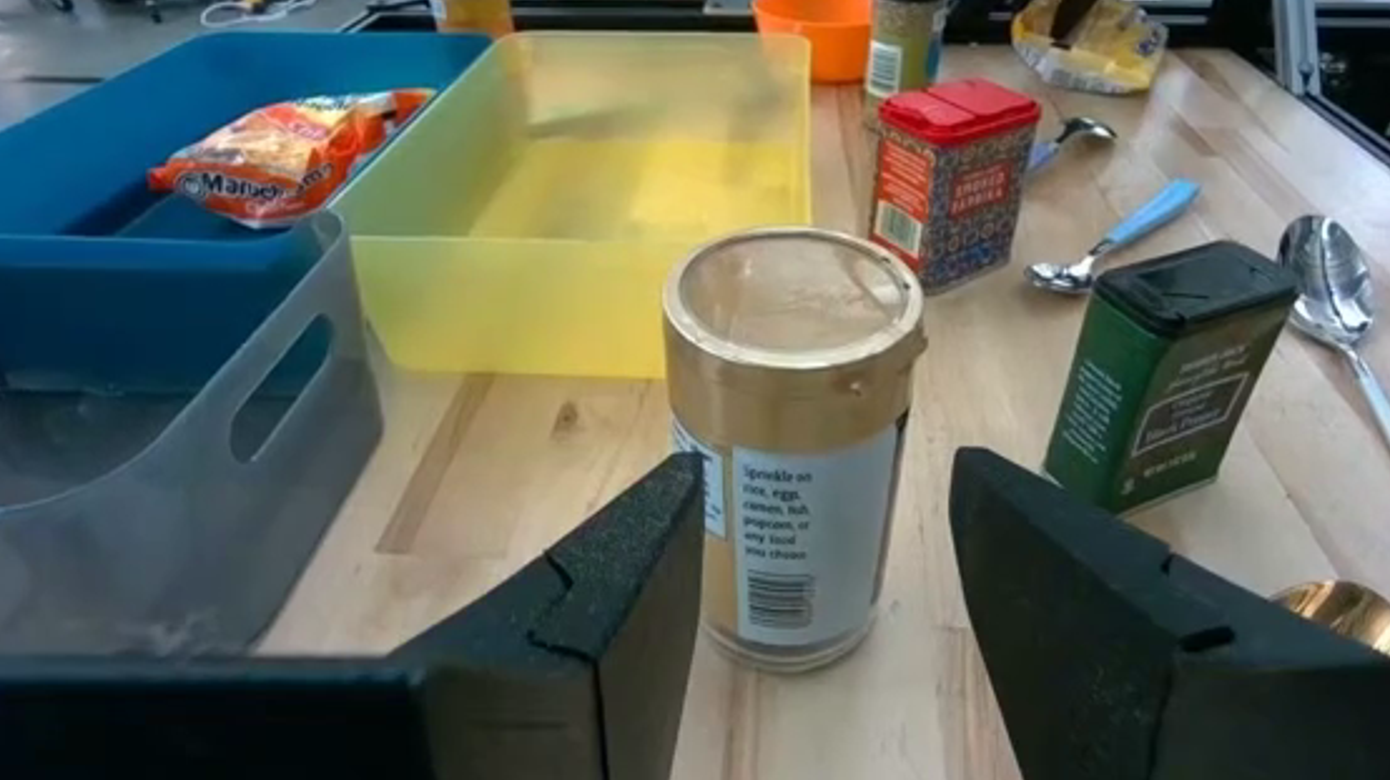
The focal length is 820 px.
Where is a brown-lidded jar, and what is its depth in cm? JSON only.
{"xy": [789, 447], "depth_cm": 17.4}
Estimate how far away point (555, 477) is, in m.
0.289
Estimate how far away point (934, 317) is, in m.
0.368
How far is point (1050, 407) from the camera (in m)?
0.321
